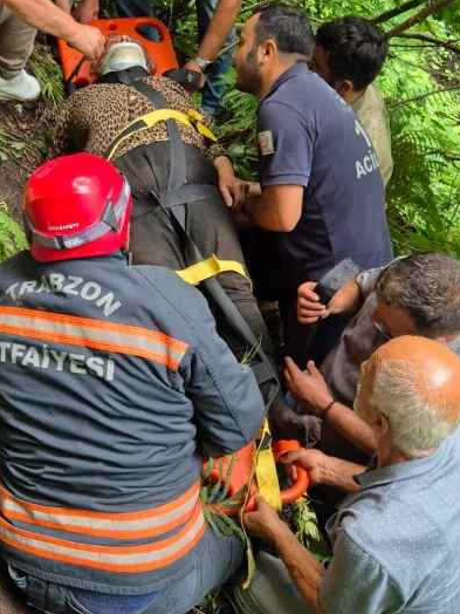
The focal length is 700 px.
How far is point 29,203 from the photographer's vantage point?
2.28 metres

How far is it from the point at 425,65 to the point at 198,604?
6974mm

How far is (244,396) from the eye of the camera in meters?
2.66

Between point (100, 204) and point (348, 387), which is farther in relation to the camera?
point (348, 387)

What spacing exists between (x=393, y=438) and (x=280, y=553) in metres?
0.80

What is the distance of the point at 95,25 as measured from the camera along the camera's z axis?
4.17m

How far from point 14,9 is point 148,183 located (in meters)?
1.02

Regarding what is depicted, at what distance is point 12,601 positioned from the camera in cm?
251

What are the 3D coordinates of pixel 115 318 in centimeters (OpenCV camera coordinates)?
(-38, 4, 229)

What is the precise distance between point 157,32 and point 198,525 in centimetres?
315

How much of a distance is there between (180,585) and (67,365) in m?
1.05

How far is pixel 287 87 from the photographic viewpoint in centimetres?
358

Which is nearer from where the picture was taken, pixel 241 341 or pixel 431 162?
pixel 241 341

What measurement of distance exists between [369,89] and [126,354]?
285 cm

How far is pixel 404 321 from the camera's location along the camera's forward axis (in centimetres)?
315

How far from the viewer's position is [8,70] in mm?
3817

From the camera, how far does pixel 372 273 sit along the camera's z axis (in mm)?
3654

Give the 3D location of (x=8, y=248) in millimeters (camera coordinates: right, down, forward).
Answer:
(-976, -256, 3022)

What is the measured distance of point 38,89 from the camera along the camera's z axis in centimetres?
402

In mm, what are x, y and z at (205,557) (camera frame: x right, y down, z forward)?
(-103, 1001, 2874)

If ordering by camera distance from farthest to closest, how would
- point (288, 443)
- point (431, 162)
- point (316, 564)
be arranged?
point (431, 162), point (288, 443), point (316, 564)

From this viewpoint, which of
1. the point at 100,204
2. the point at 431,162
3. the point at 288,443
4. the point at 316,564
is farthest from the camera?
the point at 431,162

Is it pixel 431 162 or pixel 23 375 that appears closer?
pixel 23 375
